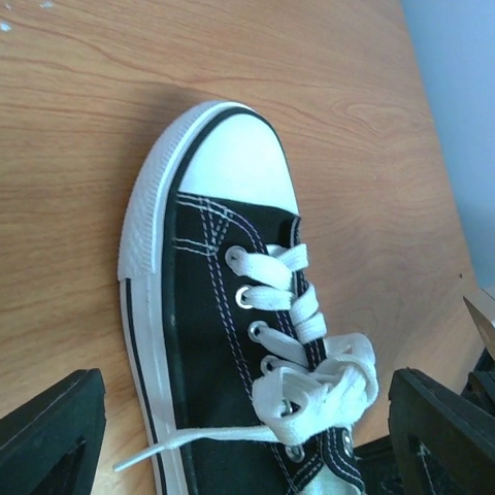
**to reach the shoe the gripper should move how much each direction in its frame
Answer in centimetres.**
1.1 cm to the left, 4.7 cm down and 4.6 cm forward.

